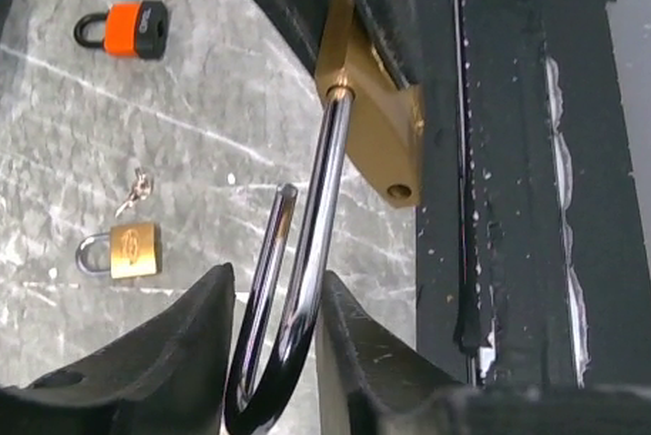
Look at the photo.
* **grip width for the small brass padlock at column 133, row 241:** 3.6cm.
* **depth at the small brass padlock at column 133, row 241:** 38.7cm.
